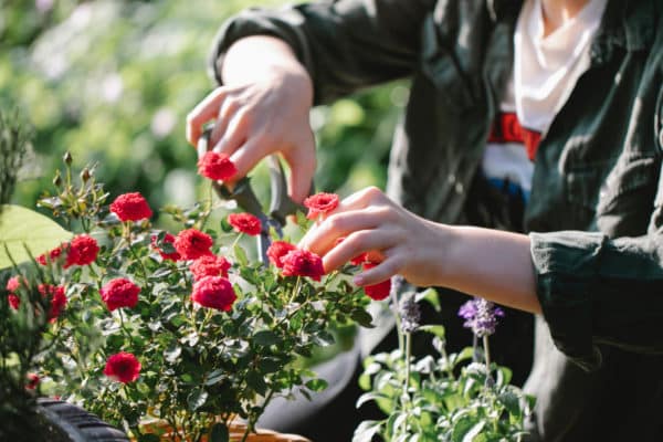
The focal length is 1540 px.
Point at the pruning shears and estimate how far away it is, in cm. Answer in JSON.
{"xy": [252, 201], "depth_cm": 145.1}
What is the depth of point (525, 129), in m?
1.64
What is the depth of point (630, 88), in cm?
155.5
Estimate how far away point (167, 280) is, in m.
1.30
